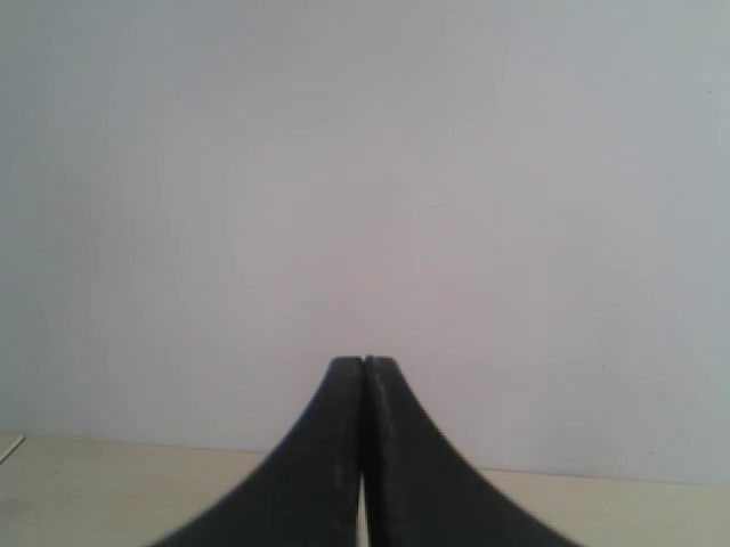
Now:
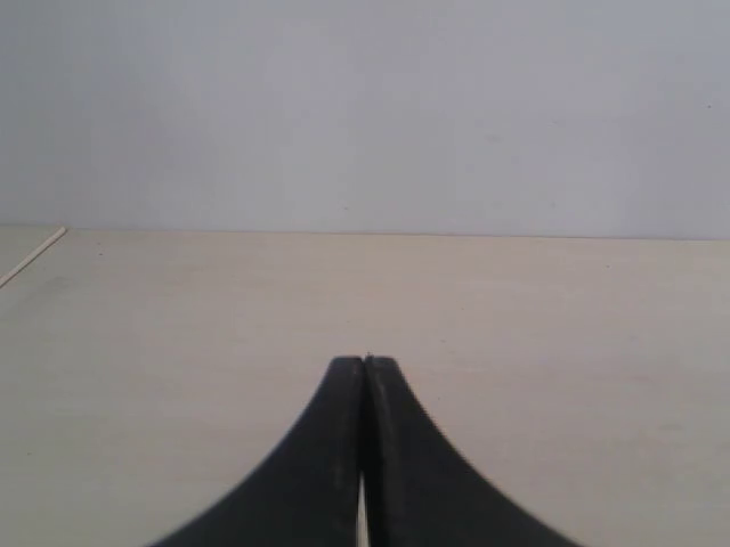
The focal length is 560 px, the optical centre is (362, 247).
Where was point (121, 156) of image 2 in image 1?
[92, 374]
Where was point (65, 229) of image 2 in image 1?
[24, 435]
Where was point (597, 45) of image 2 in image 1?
[508, 316]
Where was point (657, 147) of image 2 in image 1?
[562, 397]
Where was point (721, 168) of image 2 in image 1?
[616, 417]
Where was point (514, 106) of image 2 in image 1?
[443, 356]
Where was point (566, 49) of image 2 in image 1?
[484, 317]
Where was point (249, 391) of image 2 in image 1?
out of view
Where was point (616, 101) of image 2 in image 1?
[526, 359]
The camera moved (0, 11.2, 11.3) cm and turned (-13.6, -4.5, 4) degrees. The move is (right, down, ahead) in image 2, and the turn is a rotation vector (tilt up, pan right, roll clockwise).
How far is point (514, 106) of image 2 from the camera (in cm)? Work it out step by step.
Match in image 1: (443, 356)
Lens distortion: small
Corrected for the turn = (443, 356) rotated by (13.6, 4.5, -4) degrees = (490, 215)
Shift in y = 215 - 106 = 109 px
Pixels from centre = 215 - 247 = -32 px
Depth = (focal length * move down - pixels from centre * move ahead) / shift = (560 * 11.2 - (-32) * 11.3) / 109 = (6272 - (-361.6)) / 109 = 6633.6 / 109 = 60.9 cm
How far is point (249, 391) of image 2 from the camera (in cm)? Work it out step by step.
Match in image 1: out of view, so can't triangulate
Depth ~ 43.9 cm
